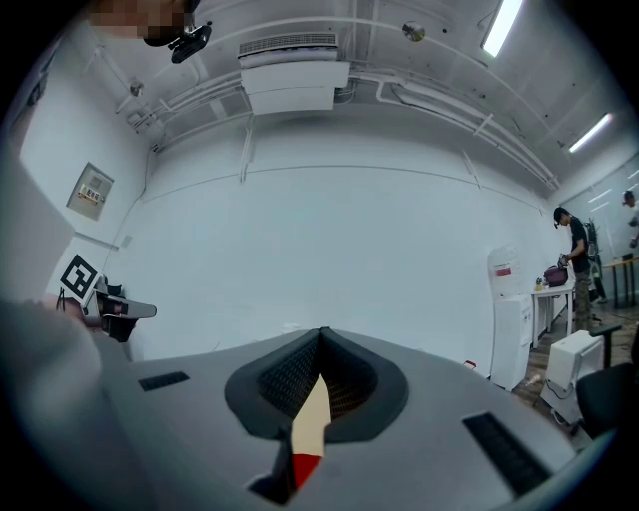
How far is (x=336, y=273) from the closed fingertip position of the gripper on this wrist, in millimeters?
891

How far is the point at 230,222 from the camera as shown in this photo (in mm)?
1083

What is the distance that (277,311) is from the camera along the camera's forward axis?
0.929 meters

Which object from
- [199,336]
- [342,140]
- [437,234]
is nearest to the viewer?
[199,336]

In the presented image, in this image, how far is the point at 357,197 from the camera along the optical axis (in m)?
1.131

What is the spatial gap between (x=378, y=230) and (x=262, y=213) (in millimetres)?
891

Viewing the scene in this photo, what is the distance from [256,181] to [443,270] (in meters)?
1.712

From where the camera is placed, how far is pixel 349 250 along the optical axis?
1026mm

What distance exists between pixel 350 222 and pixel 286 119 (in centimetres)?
155.2

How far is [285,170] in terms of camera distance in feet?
3.934

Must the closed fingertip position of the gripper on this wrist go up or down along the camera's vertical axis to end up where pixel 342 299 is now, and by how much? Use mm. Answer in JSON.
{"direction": "down", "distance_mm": 237}

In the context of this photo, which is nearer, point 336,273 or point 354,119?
point 336,273

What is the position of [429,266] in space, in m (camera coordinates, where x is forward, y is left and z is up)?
(0.995, -0.818, -0.090)

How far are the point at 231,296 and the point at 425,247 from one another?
1.487 m

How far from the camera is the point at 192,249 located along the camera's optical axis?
40.64 inches

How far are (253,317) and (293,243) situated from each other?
1.903 ft

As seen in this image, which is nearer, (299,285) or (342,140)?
(299,285)

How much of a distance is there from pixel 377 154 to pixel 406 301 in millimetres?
1343

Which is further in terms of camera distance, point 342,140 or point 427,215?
point 342,140

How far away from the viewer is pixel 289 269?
3.263 ft

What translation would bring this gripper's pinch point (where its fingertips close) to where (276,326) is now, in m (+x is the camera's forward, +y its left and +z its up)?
(0.799, 0.286, -0.413)

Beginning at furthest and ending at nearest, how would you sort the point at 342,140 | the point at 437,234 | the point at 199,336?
the point at 342,140, the point at 437,234, the point at 199,336

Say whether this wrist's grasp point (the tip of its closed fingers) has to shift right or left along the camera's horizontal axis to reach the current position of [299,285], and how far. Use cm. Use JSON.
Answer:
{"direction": "left", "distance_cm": 13.9}

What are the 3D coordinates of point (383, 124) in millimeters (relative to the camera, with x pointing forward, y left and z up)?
(1397, -750, 1571)

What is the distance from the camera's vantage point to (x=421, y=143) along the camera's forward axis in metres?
1.332

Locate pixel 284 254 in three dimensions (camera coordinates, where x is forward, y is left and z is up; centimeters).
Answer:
(102.0, 25.6, 0.7)

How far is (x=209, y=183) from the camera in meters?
1.183
